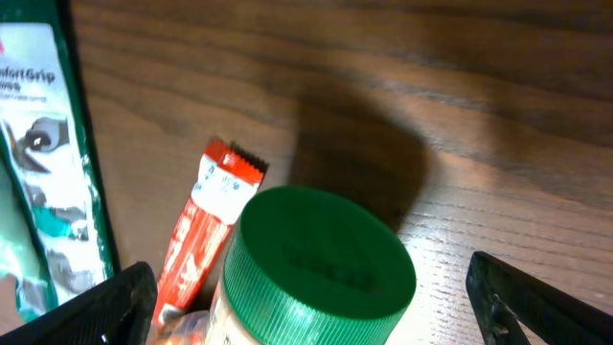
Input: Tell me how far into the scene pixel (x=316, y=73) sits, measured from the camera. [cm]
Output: It's about 12.8 centimeters away.
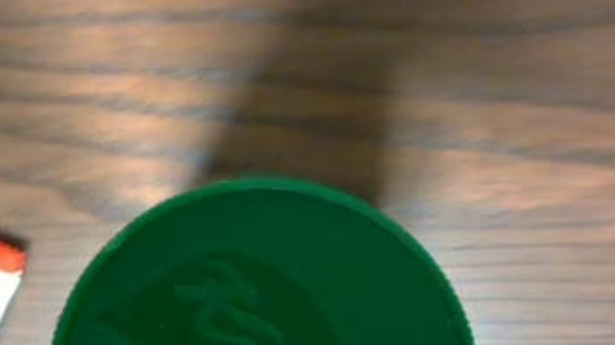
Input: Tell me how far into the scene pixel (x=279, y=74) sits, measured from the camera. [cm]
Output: It's about 16.8 centimeters away.
